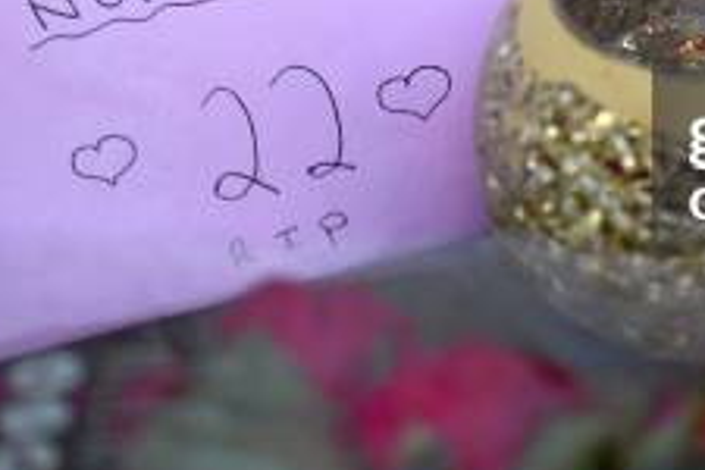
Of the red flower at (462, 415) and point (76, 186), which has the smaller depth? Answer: the red flower at (462, 415)
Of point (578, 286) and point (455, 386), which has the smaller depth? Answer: point (455, 386)
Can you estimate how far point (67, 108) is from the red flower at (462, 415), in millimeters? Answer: approximately 136 mm
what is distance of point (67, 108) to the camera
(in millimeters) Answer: approximately 500 mm
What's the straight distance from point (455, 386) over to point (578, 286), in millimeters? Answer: approximately 66 mm
